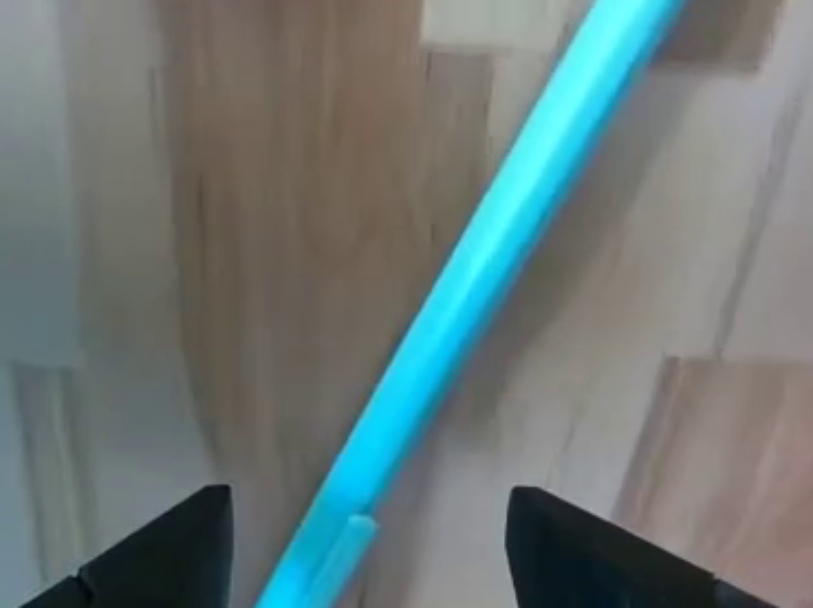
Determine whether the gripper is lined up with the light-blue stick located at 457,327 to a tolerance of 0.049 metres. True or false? true
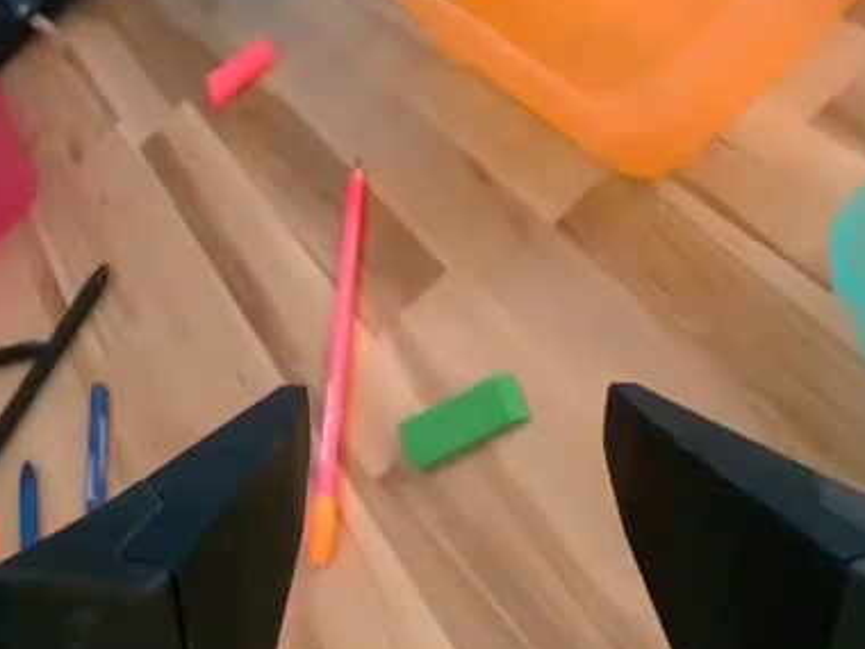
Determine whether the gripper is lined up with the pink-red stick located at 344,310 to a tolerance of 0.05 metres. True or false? false
